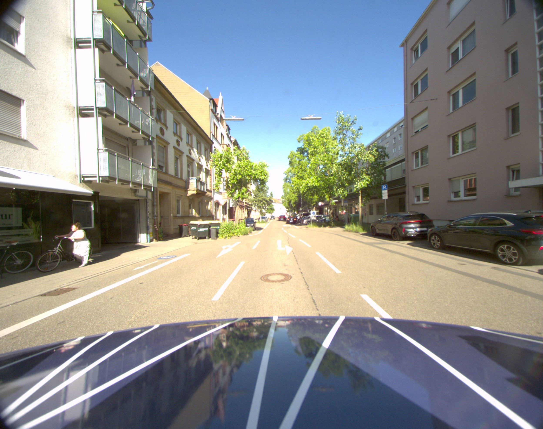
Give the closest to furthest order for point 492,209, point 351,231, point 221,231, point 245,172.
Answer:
point 492,209
point 221,231
point 245,172
point 351,231

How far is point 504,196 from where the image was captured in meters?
9.28

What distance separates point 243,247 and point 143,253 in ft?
16.1

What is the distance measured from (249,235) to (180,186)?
23.8 ft

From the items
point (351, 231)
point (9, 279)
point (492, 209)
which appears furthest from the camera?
point (351, 231)

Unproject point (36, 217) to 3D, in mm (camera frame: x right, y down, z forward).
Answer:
(-8105, 115, 7010)

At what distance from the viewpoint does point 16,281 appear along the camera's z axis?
588 cm

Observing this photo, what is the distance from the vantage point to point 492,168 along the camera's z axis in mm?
9840

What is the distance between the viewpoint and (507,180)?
30.2 ft

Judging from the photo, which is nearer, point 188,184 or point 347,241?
point 347,241

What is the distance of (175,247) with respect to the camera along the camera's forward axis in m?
12.0

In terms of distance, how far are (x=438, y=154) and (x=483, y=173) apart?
3486 millimetres

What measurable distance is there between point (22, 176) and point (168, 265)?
5180mm

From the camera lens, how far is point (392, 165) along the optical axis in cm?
2218

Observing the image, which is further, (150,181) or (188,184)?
(188,184)

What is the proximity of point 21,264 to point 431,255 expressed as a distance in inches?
556

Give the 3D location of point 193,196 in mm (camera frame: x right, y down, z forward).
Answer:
(-7573, -1707, 19527)

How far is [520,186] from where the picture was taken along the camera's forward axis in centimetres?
776

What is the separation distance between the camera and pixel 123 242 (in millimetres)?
12339

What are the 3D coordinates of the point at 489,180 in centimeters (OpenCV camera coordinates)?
(1123, -176, 995)

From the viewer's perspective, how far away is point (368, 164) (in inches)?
730

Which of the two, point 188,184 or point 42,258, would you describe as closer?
point 42,258

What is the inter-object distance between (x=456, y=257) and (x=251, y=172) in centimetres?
1378
